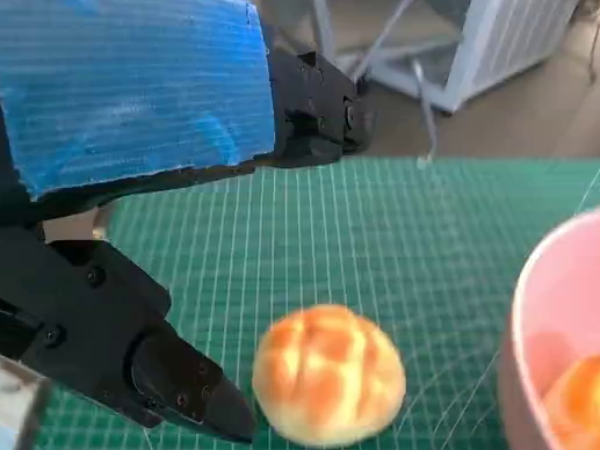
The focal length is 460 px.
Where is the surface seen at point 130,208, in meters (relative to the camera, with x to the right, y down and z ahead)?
(-0.134, -0.013, 0.354)

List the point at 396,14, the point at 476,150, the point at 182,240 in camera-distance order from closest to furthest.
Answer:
the point at 182,240 → the point at 396,14 → the point at 476,150

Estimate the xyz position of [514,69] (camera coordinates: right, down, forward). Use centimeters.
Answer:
(77.4, -56.4, 168.2)

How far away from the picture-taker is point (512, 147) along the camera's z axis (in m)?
1.455

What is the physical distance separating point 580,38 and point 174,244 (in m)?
2.210

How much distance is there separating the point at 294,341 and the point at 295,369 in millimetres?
14

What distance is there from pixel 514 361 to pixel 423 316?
12.0cm

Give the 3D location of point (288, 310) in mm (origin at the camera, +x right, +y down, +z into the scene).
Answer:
(-8, 56, 297)

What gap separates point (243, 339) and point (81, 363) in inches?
8.23

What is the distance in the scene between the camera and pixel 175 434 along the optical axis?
9.43 inches

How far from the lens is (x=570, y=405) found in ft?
0.695

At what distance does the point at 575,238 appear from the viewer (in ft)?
0.753

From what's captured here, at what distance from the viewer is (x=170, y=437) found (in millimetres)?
238

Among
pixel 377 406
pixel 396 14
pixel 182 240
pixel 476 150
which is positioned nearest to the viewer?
pixel 377 406

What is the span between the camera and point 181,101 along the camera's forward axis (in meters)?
0.065

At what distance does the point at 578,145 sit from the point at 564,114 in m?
0.169

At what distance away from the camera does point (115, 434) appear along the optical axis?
0.238 m

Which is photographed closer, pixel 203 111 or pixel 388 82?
pixel 203 111

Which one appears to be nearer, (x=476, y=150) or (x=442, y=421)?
(x=442, y=421)

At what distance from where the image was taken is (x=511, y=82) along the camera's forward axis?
1.709 meters

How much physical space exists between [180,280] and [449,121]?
1.413 meters

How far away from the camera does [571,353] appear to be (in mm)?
259

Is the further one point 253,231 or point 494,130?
point 494,130
